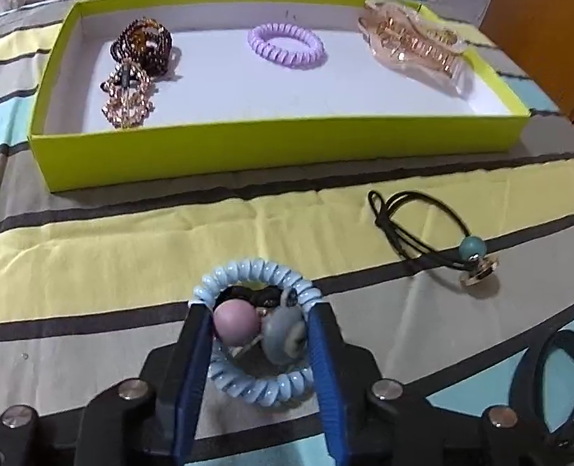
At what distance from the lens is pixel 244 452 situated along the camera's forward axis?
0.376ft

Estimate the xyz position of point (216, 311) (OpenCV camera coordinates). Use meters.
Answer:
(-0.022, 0.025, 0.119)

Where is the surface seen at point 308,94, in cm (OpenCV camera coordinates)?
(1.4, -8.2, 22.2)

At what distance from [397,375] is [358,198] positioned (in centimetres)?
8.4

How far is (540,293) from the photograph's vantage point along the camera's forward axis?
0.562 ft

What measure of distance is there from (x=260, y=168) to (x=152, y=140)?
55mm

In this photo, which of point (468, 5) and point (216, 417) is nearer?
point (216, 417)

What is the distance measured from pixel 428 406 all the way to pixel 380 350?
0.069 m

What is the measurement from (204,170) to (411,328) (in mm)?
112

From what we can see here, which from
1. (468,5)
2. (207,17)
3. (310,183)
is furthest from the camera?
(468,5)

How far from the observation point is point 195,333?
0.328ft

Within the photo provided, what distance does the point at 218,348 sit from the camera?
129 millimetres

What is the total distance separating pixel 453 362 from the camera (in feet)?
0.475

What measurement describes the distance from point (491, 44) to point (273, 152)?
12.81 inches

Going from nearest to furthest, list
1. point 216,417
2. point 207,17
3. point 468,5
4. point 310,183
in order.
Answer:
point 216,417, point 310,183, point 207,17, point 468,5

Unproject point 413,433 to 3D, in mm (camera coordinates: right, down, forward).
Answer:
(25, 40, 67)

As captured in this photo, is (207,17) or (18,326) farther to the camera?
(207,17)

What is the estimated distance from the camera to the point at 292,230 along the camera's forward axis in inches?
6.59

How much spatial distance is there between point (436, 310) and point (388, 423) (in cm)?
9.4

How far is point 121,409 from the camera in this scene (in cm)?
6.9

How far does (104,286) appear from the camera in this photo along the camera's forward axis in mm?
138

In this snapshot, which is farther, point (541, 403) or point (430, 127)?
point (430, 127)

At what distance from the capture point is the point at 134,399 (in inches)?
2.86
